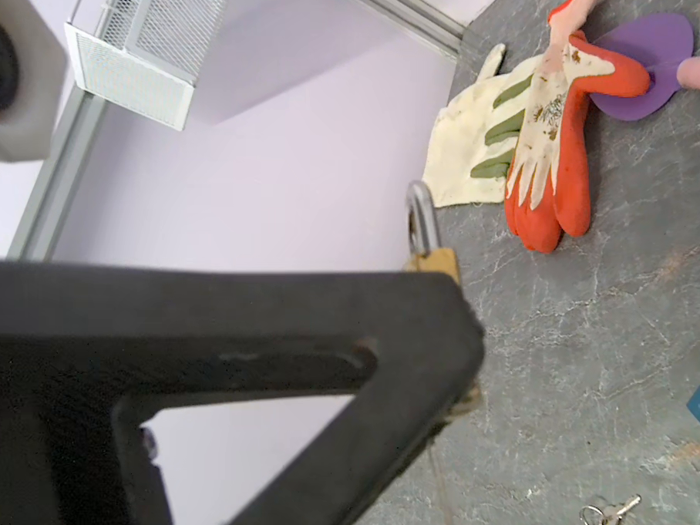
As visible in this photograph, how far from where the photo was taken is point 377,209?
2.350 feet

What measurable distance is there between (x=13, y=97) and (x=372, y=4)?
0.707 m

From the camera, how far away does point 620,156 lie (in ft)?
1.120

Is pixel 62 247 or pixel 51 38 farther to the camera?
pixel 62 247

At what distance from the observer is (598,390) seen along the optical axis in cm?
30.1

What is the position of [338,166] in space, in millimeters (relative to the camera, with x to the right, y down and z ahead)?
(-7, -118, 714)

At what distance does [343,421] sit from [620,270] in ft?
0.977

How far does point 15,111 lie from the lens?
12.7 centimetres

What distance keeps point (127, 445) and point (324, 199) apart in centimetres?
60.8

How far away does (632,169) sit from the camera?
0.325 m

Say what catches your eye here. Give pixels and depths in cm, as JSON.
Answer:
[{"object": "small silver key", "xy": [608, 518], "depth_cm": 26.4}, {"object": "padlock", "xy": [440, 260], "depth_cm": 8.5}]

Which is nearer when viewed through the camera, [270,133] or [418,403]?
[418,403]

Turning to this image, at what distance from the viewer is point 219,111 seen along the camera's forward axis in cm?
68.8

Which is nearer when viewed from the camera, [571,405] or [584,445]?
[584,445]

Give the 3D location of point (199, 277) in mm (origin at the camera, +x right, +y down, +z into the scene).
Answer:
(-20, 2, 78)

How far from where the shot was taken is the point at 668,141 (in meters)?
0.301

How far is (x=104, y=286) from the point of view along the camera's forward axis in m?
0.076

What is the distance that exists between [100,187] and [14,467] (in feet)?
2.036
